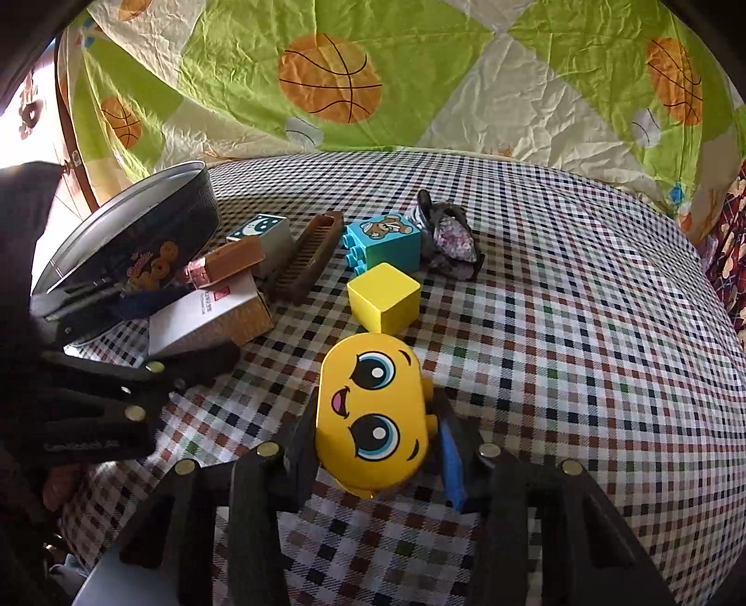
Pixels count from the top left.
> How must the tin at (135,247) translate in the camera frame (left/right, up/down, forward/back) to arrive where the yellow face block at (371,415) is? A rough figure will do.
Right: 188 millimetres; down: 90 millimetres; back: 68 millimetres
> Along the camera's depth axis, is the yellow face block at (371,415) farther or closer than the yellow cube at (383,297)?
Closer
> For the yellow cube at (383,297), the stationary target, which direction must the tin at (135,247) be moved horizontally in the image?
Right
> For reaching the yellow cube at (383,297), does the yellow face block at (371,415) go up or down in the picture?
Up
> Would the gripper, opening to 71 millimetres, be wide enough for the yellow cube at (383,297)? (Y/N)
Y
